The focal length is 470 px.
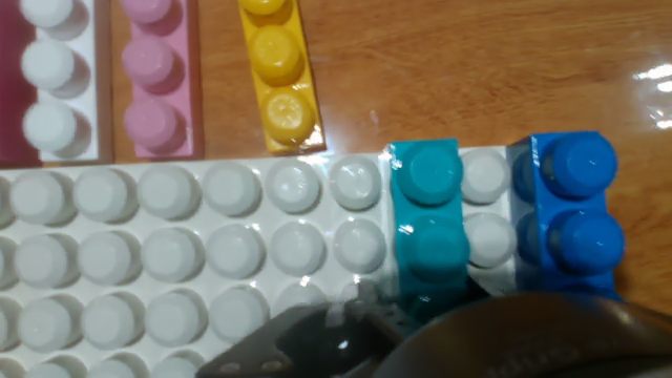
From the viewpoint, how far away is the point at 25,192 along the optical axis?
0.774ft

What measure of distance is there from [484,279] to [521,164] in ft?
0.198

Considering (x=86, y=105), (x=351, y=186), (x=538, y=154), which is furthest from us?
(x=86, y=105)

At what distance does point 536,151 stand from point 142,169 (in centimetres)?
19.6

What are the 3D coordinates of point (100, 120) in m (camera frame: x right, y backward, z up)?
(-0.134, -0.263, 0.039)

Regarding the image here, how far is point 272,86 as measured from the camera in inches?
9.99

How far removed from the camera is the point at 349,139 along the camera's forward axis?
0.274 meters

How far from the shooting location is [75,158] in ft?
0.840

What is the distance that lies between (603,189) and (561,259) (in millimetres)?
34

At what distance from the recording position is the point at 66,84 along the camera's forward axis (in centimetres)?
24.4

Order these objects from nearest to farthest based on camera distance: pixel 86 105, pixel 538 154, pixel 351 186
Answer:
pixel 538 154 < pixel 351 186 < pixel 86 105

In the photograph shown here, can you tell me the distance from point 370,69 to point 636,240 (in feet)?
0.587

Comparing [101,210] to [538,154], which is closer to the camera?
[538,154]

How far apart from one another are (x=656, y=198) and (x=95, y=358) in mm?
316

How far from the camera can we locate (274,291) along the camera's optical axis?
24.0 centimetres

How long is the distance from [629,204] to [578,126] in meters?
0.052

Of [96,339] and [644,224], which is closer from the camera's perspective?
[96,339]

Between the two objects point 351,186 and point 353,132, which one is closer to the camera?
point 351,186

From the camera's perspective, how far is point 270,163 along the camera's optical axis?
25.2 cm

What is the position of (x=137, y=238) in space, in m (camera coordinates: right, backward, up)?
(-0.108, -0.251, -0.025)

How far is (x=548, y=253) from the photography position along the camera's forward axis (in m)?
0.209

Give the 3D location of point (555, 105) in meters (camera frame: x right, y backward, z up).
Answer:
(0.122, -0.274, 0.049)

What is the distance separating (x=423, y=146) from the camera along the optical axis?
0.658ft
